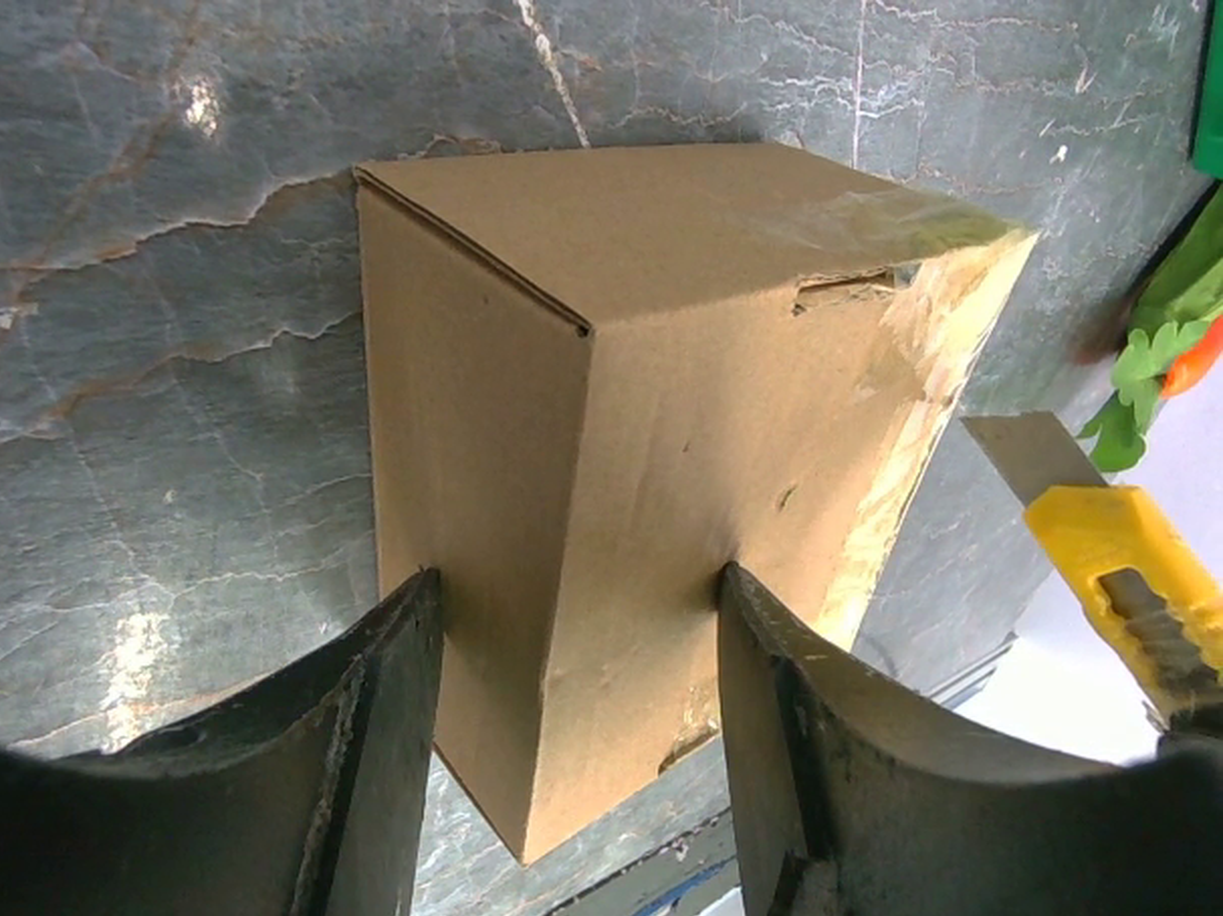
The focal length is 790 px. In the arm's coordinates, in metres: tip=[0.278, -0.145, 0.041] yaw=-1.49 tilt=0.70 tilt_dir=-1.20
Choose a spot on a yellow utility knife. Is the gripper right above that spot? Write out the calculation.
Yellow utility knife: at (1123, 586)
Spot straight below the gripper: (577, 589)
Error right in the image ≈ 0.075 m
Error up in the image ≈ 0.004 m
Image right, in the arm's axes = (cos(yaw), sin(yaw)) = (cos(-1.49), sin(-1.49)) = (0.081, -0.997)
Image up, in the arm's axes = (-sin(yaw), cos(yaw)) = (0.997, 0.081)
Move = error right · image right + error up · image up = 0.075 · (0.081, -0.997) + 0.004 · (0.997, 0.081) = (0.010, -0.074) m
Target = tip + move = (0.278, -0.145) + (0.010, -0.074) = (0.288, -0.219) m
Length of the move = √(0.010² + (-0.074)²) = 0.075 m
Lined up (within 0.02 m)? 0.075 ≥ 0.02, so no
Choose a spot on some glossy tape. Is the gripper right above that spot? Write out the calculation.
Glossy tape: at (931, 218)
Spot straight below the gripper: (577, 589)
Error right in the image ≈ 0.067 m
Error up in the image ≈ 0.060 m
Image right, in the arm's axes = (cos(yaw), sin(yaw)) = (cos(-1.49), sin(-1.49)) = (0.081, -0.997)
Image up, in the arm's axes = (-sin(yaw), cos(yaw)) = (0.997, 0.081)
Move = error right · image right + error up · image up = 0.067 · (0.081, -0.997) + 0.060 · (0.997, 0.081) = (0.065, -0.062) m
Target = tip + move = (0.278, -0.145) + (0.065, -0.062) = (0.343, -0.207) m
Length of the move = √(0.065² + (-0.062)²) = 0.090 m
Lined up (within 0.02 m)? 0.090 ≥ 0.02, so no
